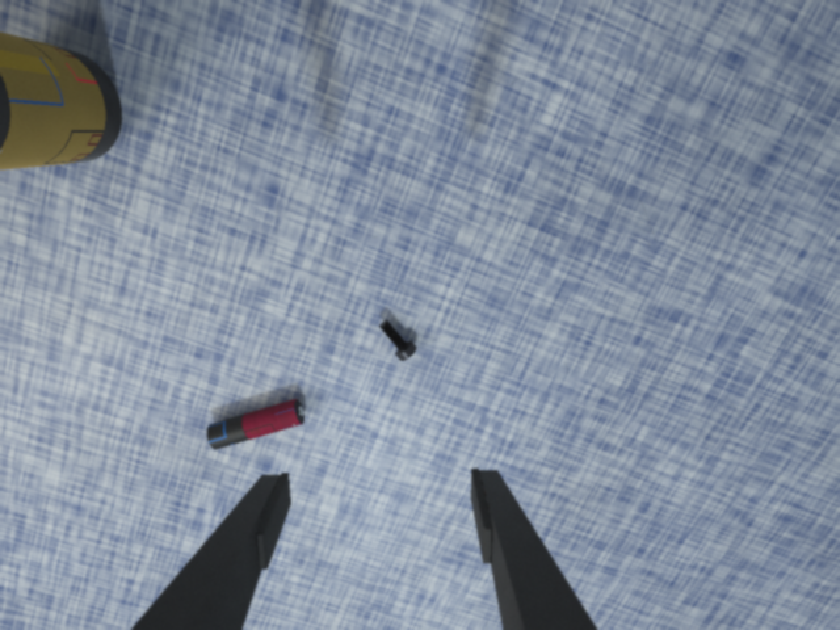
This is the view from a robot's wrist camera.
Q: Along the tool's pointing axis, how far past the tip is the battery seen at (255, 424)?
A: approx. 12.0 centimetres
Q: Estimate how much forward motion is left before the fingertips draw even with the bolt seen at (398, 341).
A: approx. 12.3 centimetres
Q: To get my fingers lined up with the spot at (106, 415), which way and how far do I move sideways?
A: left 15.7 centimetres
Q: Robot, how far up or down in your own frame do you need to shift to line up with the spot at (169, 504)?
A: down 9.5 centimetres
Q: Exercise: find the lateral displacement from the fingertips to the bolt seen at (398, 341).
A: right 0.3 centimetres
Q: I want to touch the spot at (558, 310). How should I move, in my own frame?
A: right 8.7 centimetres, up 2.2 centimetres, forward 13.0 centimetres
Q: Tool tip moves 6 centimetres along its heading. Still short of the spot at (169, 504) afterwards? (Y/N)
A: Y
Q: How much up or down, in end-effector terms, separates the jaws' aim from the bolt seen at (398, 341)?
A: up 0.8 centimetres
